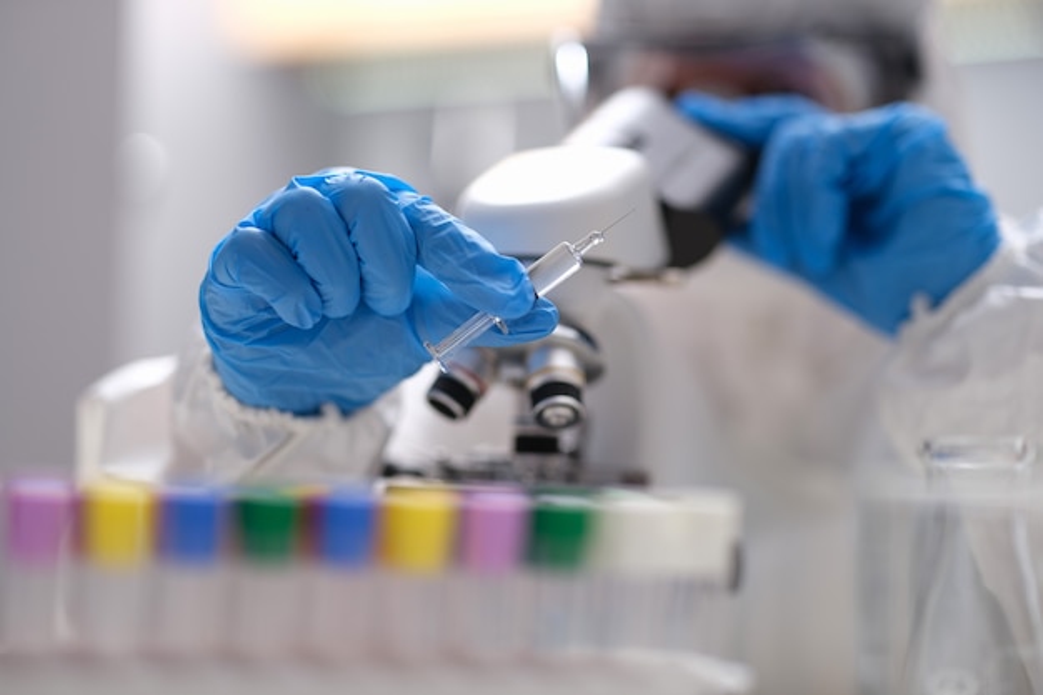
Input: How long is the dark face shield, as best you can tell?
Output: 0.174 m.
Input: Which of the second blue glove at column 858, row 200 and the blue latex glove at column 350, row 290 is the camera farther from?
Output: The second blue glove.
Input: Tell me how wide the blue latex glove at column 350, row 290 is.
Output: 0.106 m.
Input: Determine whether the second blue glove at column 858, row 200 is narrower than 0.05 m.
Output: No.
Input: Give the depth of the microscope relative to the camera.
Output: 0.718 m.
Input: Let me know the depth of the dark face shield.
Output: 0.910 m.
